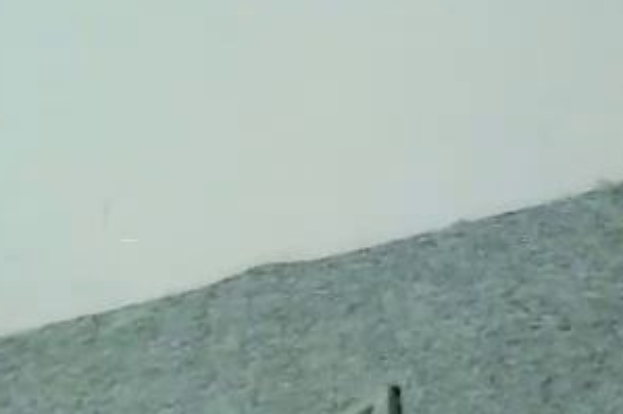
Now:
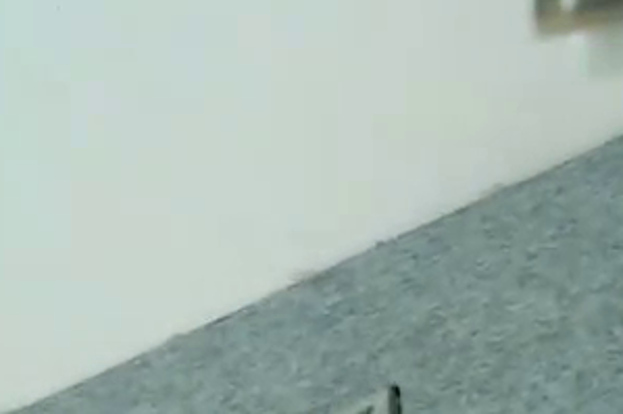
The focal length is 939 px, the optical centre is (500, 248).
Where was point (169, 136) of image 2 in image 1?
[501, 10]
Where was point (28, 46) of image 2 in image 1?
out of view
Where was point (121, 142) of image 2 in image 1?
[454, 9]
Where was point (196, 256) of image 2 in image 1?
[501, 143]
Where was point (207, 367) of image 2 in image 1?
[492, 257]
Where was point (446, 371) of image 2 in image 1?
out of view
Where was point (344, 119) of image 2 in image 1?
out of view
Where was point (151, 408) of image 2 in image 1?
[432, 286]
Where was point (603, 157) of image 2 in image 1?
out of view
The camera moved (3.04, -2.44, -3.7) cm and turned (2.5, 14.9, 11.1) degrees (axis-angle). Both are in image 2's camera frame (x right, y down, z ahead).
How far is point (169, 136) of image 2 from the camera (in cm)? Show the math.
In image 1: (501, 10)
Lens distortion: small
Without the rotation = (501, 10) rotated by (-2.5, -14.9, -11.1) degrees = (210, 73)
Disparity in y = 73 − 136 = -63 px
Pixels from centre = 73 − 248 = -175 px
Depth = (focal length × move down − pixels from centre × move ahead) ÷ disparity = (939 × (-2.44) − (-175) × (-3.7)) ÷ (-63) = (-2291.16 − 647.5) ÷ (-63) = -2938.66 ÷ (-63) = 46.6 cm
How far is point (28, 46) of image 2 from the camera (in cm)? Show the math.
In image 1: out of view, so can't triangulate
Depth by eye ≈ 41.8 cm
